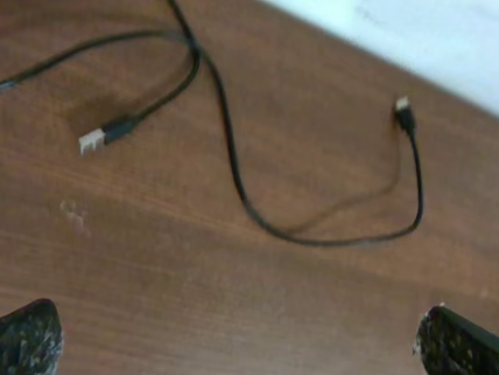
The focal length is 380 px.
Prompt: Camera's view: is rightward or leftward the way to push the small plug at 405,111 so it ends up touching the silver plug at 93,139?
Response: leftward

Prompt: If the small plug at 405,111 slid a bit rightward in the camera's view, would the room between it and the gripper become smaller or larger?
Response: larger

